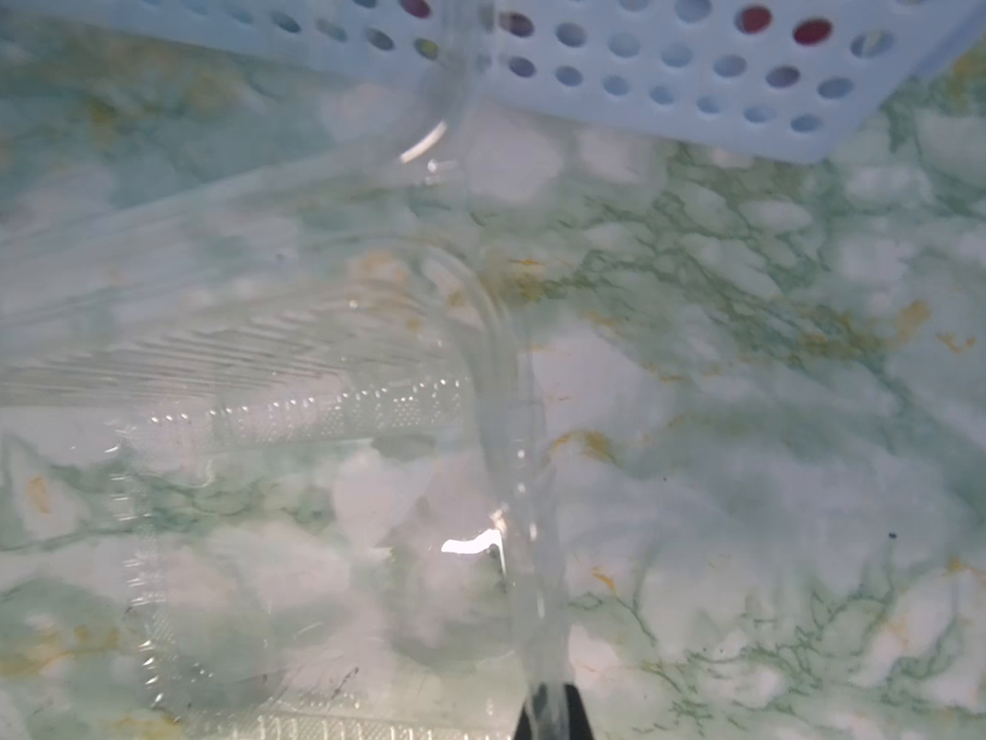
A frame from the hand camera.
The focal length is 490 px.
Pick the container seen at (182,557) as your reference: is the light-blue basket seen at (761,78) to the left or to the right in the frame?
right
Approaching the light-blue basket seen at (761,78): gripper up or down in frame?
up
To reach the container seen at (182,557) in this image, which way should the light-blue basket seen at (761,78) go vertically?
down
